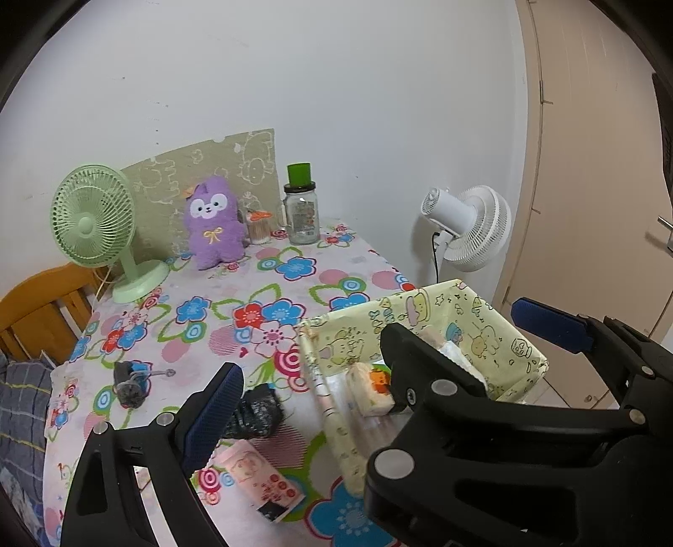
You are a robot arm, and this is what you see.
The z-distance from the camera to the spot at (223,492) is 181 mm.
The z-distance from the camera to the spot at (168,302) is 442 mm.
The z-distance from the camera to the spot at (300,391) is 287 mm.
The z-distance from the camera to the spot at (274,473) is 197 mm.
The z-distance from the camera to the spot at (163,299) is 448 mm.
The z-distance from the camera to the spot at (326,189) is 692 mm.
